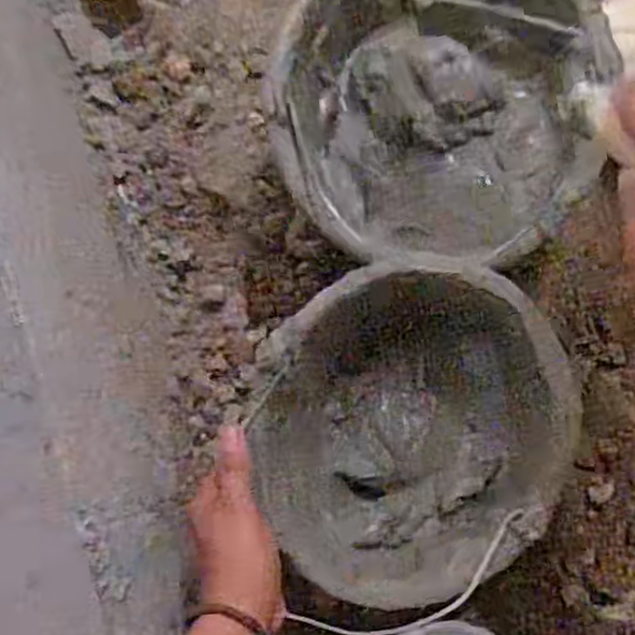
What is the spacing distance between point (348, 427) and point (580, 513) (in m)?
0.214

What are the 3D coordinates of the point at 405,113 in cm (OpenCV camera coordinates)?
(7.1, -16.0, 59.8)

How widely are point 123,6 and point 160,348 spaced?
0.333 metres

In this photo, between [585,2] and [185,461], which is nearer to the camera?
[585,2]

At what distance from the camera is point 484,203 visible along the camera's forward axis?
603 millimetres

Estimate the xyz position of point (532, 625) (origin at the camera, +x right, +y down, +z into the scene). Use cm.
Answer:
(18.2, 26.1, 60.3)

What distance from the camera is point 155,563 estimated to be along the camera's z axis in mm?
595

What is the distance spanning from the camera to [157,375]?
721mm

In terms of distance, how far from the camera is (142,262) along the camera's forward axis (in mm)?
768

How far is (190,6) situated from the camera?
76.1 centimetres

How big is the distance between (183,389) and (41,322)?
7.47 inches

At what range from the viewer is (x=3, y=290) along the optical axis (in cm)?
55.0

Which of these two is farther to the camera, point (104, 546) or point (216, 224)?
point (216, 224)

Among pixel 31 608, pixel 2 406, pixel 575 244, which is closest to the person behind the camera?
pixel 31 608

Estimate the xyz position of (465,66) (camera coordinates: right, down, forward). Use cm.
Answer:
(11.5, -19.2, 58.2)

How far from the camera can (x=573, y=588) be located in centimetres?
60.5

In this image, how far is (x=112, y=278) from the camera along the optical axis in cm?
71.4

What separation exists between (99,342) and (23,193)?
132 millimetres

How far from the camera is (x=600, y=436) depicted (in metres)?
0.622

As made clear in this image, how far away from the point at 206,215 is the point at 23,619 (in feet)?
1.409

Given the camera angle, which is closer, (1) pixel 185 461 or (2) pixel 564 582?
(2) pixel 564 582

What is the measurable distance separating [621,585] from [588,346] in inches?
8.07

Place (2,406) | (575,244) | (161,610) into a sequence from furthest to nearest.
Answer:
(575,244) > (161,610) > (2,406)
